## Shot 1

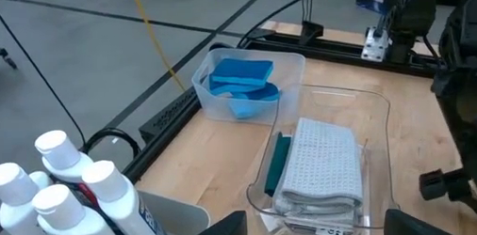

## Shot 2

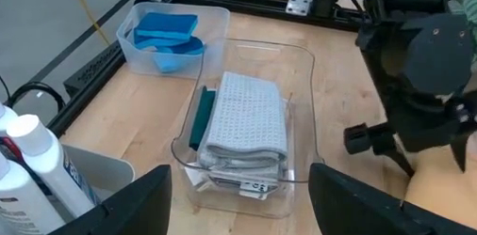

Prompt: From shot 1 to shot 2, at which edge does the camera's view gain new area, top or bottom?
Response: Bottom.

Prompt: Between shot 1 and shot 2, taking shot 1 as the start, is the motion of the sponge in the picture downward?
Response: No.

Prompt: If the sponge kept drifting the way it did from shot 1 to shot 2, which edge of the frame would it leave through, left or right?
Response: Left.

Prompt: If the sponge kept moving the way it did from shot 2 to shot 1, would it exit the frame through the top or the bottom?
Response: The bottom.

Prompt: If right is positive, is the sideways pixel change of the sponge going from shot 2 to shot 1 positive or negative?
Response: Positive.

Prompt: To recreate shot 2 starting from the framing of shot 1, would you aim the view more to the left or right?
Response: Right.

